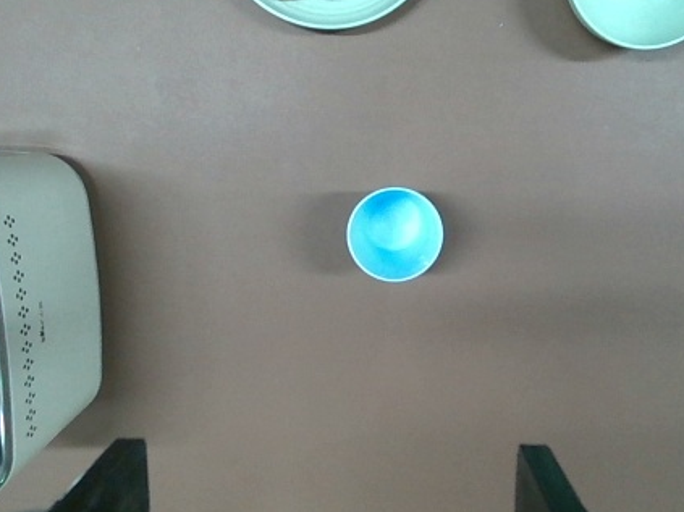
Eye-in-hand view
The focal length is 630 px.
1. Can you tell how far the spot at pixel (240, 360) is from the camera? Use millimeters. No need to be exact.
616
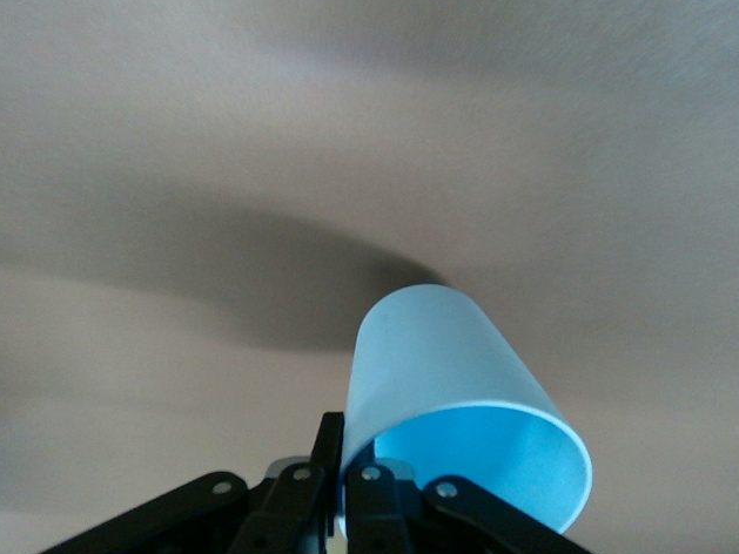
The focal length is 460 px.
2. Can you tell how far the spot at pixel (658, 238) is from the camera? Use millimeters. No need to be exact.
193
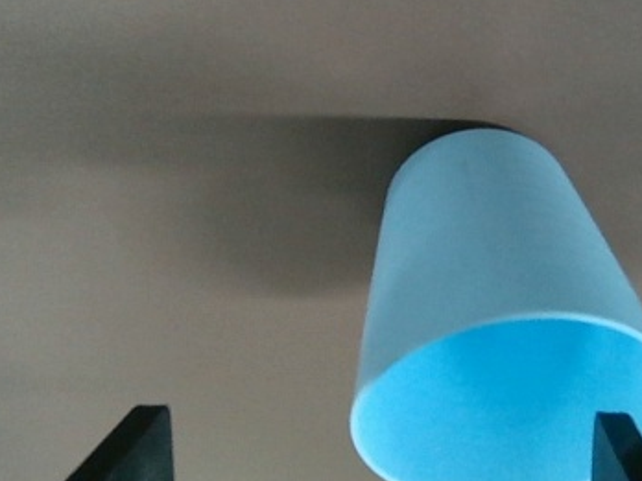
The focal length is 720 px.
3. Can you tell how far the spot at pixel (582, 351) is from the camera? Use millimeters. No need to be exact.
202
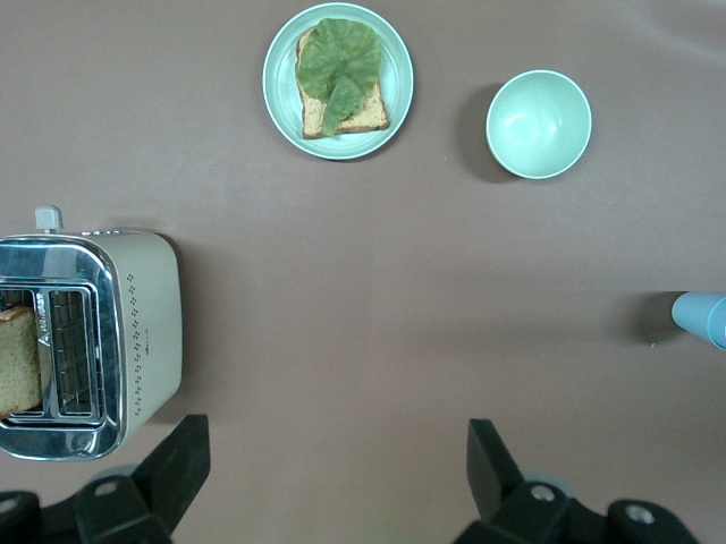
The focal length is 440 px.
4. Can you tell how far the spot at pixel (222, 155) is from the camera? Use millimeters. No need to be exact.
611
